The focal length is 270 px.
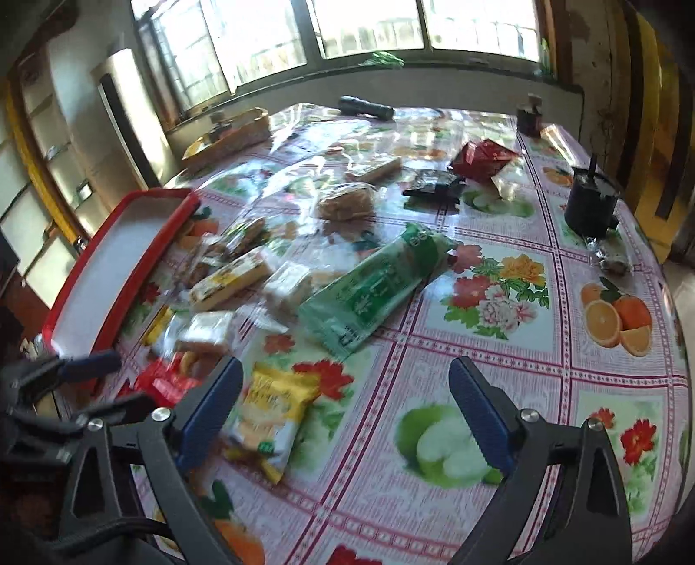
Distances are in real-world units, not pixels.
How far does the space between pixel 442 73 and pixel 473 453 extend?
131.3 cm

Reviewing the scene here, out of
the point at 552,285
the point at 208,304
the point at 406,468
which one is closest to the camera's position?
the point at 406,468

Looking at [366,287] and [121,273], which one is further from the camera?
[121,273]

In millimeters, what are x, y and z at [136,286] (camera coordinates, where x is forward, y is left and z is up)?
(234, 234, 0)

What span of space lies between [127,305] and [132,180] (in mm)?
2110

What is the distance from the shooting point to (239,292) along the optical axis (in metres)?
0.235

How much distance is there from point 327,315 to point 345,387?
0.052 metres

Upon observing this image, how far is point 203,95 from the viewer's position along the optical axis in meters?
1.427

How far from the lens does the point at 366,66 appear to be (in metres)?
0.938

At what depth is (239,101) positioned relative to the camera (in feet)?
4.094

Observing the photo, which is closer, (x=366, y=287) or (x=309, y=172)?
(x=366, y=287)

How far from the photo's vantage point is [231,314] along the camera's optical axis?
0.661 ft

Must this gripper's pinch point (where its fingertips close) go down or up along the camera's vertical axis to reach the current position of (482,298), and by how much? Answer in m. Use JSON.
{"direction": "up", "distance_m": 0.028}

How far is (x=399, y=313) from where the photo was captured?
18.8cm

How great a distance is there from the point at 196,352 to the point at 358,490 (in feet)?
0.505

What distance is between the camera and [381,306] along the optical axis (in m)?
0.183

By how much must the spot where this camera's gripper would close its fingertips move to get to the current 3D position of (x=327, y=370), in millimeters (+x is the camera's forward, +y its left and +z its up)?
(41, 12, -19)

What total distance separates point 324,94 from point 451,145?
1.084 metres

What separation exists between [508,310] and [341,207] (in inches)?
7.16

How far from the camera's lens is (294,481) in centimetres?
12.2

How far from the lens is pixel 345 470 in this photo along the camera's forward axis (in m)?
0.124

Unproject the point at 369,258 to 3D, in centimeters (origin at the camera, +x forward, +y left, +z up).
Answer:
(19.5, -1.8, 2.0)

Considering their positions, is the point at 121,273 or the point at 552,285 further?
the point at 121,273

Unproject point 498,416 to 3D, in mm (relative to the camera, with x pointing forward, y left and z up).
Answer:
(68, -49, -41)

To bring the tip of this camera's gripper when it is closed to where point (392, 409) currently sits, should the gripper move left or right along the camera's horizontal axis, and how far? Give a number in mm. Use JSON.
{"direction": "right", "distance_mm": 27}

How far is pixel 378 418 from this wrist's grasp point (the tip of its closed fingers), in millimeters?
47

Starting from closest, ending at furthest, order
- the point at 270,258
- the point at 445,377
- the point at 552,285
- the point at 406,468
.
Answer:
the point at 406,468
the point at 445,377
the point at 552,285
the point at 270,258
